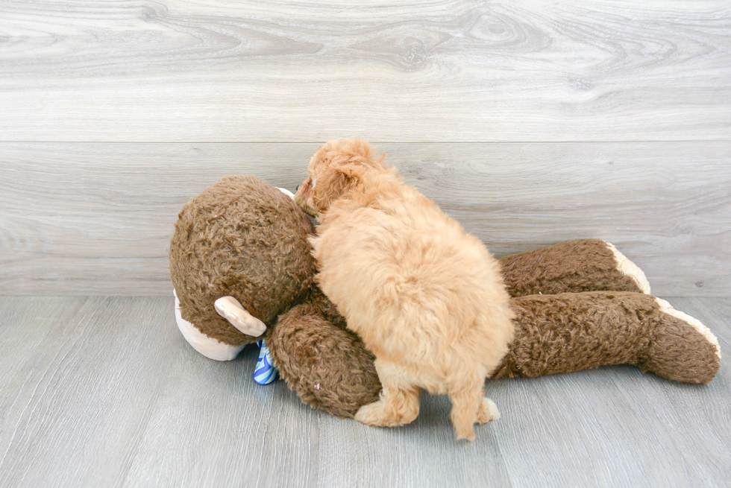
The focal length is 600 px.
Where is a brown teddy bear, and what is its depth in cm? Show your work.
Position in the image: (338, 370)
Opposite edges: (174, 277), (714, 337)
Apparent size = √((714 - 174)² + (337 - 277)²) = 543 px
True size ≈ 56.0 cm
Depth = focal length · true size / apparent size = 600 · 56.0 / 543 = 61.9 cm
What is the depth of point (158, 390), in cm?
63.2
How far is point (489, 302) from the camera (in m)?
0.528
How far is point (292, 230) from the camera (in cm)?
60.2
